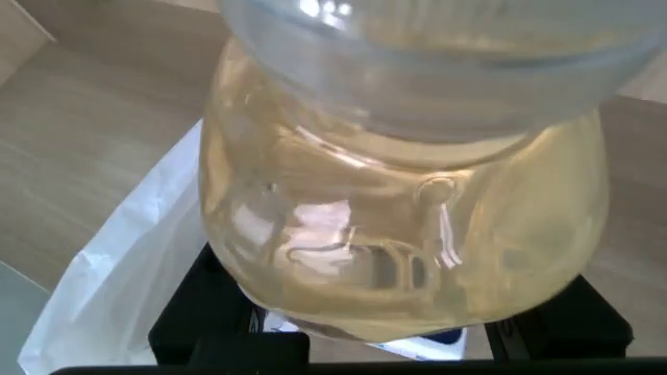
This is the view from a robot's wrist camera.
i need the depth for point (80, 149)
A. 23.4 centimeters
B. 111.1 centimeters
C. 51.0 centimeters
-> C
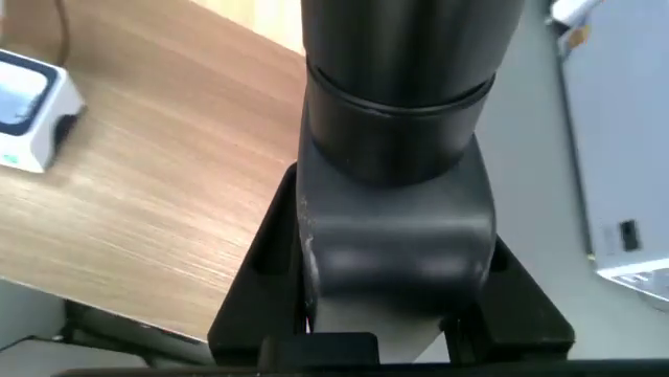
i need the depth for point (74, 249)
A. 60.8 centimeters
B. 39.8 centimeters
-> B
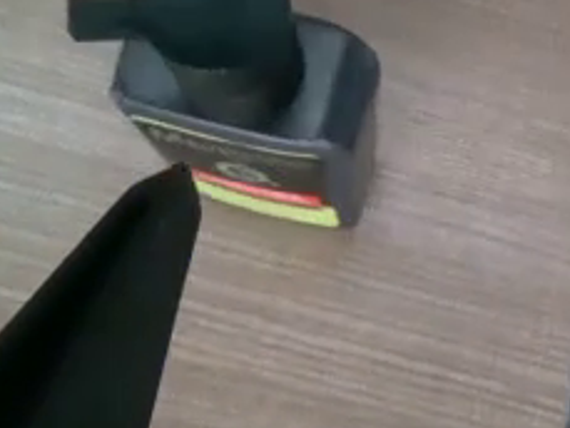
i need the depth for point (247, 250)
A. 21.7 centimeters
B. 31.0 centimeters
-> B
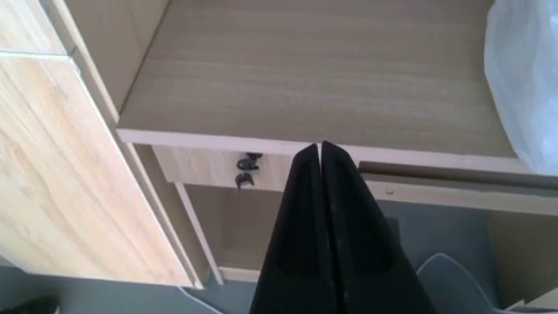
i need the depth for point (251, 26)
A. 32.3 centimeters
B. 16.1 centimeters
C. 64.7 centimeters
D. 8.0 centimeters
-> C
